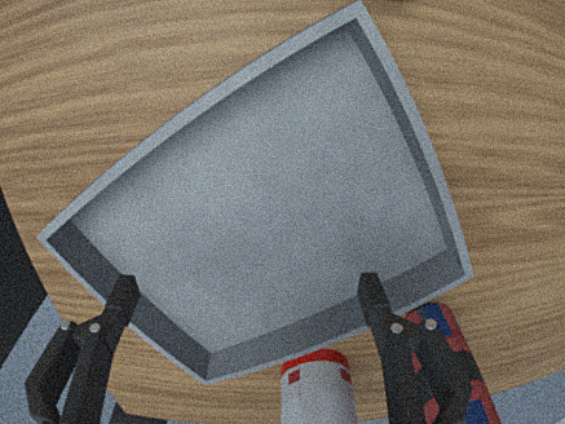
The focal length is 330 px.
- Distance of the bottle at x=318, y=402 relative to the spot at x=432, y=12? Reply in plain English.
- Looks like 11.5 inches.
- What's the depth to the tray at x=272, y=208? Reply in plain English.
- Depth: 8.4 inches.
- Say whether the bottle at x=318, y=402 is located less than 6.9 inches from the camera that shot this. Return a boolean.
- false
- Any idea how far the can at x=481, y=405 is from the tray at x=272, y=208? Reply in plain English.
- About 7.9 inches apart.
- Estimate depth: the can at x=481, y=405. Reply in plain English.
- Looks like 6.8 inches.
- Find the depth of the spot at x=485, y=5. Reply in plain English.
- I'd estimate 5.8 inches.
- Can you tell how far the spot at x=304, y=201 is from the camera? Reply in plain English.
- It's 8.3 inches away.
